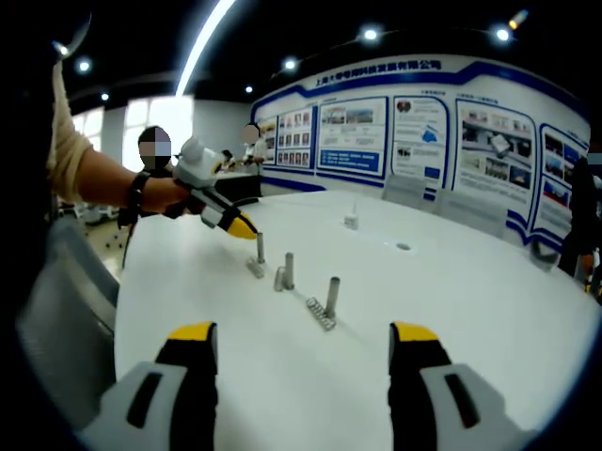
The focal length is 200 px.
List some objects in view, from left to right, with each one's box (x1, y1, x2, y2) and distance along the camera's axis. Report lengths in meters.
1. metal cylindrical rod: [257, 232, 265, 264]; 0.353 m
2. blue white poster board: [258, 117, 277, 165]; 3.796 m
3. blue white poster board: [277, 107, 313, 168]; 3.200 m
4. metal cylindrical rod: [283, 252, 294, 289]; 0.288 m
5. blue white poster board: [318, 97, 388, 178]; 2.348 m
6. metal cylindrical rod: [325, 277, 341, 319]; 0.218 m
7. small white device: [343, 200, 358, 230]; 0.546 m
8. gray chair: [382, 175, 427, 210]; 1.761 m
9. blue white poster board: [391, 96, 449, 189]; 1.647 m

